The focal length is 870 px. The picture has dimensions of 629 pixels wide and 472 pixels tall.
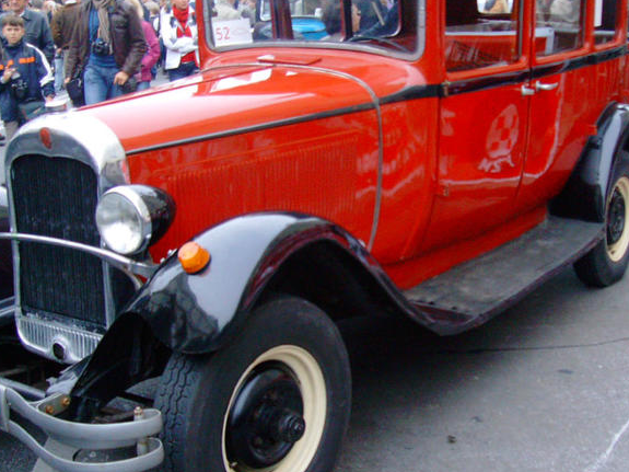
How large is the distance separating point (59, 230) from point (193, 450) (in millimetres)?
937

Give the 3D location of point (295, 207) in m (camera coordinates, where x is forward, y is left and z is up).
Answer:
(3.17, 0.07, 0.10)

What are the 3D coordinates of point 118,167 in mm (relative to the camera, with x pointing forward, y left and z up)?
(2697, 599, 211)

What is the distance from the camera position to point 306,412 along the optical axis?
9.30 feet

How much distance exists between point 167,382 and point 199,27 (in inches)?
89.9

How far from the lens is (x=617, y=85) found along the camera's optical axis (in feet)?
16.3

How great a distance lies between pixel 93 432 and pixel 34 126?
1.09 meters

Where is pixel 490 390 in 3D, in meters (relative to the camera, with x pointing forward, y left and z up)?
(3.69, -0.75, -0.66)

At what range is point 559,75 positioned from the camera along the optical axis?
4.26 m

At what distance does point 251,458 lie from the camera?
2640 mm

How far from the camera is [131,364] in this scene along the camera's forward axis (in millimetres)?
2645

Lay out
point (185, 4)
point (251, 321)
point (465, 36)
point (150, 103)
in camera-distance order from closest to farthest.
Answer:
1. point (251, 321)
2. point (150, 103)
3. point (465, 36)
4. point (185, 4)

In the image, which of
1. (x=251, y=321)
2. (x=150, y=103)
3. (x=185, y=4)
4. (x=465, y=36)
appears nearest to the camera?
(x=251, y=321)

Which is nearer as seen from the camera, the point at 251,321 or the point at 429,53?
the point at 251,321

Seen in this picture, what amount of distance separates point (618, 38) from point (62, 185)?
11.2 feet

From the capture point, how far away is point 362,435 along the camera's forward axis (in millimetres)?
3330

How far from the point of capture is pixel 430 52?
11.5 feet

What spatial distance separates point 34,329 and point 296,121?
116 cm

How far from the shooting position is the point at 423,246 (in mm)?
3834

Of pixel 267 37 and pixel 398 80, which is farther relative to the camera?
pixel 267 37

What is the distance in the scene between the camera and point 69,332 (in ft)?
9.65

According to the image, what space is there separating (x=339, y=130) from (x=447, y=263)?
113cm
